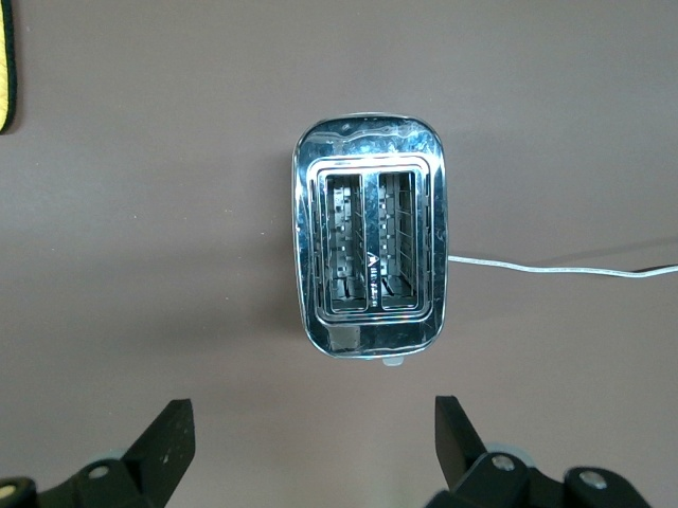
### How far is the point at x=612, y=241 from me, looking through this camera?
59.8 cm

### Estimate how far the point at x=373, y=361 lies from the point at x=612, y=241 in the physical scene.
39.5 cm

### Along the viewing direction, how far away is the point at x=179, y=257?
58.5 cm

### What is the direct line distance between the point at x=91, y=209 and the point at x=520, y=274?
62.3 cm

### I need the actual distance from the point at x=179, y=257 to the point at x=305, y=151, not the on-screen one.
29.1 cm

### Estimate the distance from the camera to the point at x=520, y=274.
60.3 cm

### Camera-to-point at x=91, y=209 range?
57.1 cm

